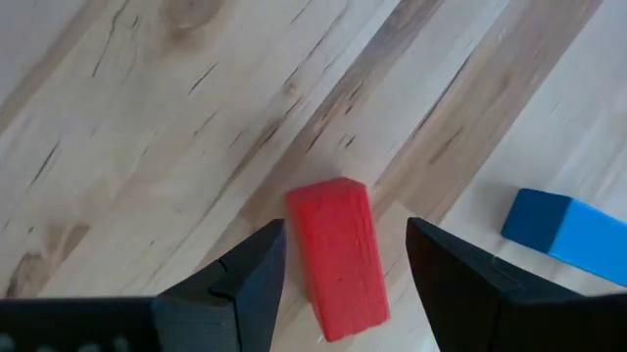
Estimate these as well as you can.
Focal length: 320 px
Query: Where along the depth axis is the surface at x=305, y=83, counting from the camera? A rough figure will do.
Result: Maybe 14 centimeters.
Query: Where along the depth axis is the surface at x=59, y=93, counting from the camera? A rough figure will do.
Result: Maybe 12 centimeters.
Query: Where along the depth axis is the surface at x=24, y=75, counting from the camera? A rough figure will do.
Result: Maybe 11 centimeters.
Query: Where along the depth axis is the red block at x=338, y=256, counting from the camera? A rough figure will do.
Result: Maybe 12 centimeters.
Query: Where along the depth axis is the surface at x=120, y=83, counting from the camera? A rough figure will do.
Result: Maybe 12 centimeters.
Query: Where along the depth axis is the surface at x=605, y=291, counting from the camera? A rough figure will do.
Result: Maybe 20 centimeters.
